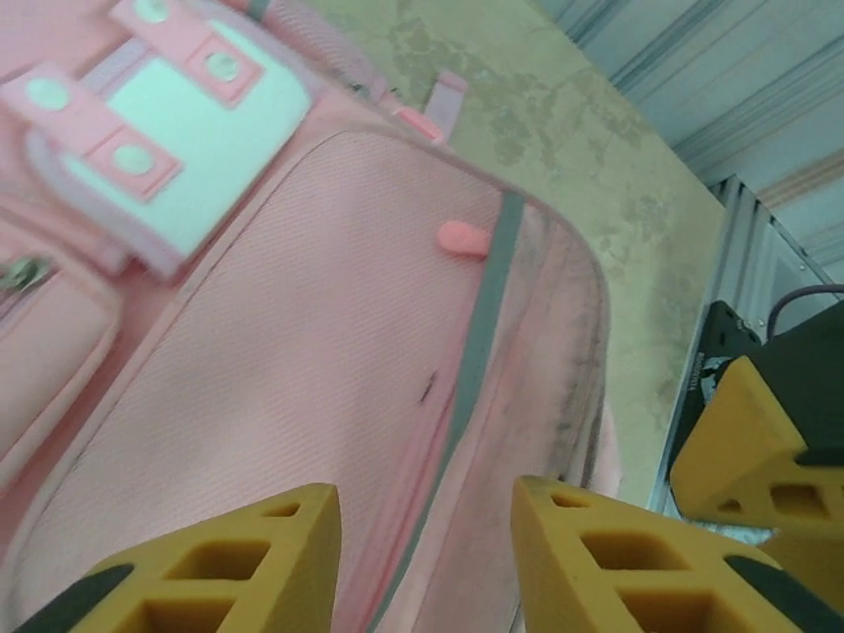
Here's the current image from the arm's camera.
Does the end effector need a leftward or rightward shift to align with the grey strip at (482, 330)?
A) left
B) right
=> B
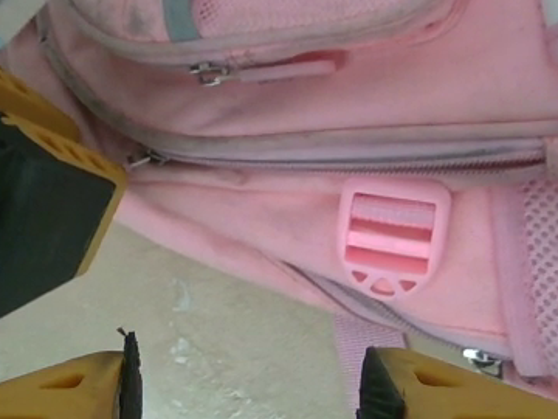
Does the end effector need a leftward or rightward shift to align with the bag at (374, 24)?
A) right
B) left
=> A
